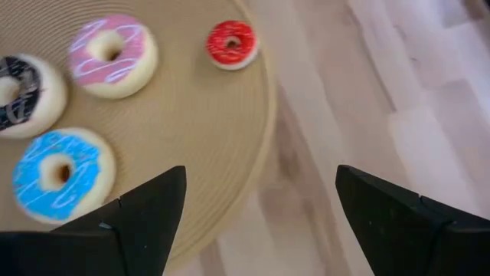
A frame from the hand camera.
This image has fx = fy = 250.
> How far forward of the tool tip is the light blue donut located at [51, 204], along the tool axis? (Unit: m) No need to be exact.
roughly 0.07 m
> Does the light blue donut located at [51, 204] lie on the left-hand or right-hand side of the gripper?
left
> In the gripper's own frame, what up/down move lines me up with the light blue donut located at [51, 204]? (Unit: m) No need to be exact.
0.06 m down
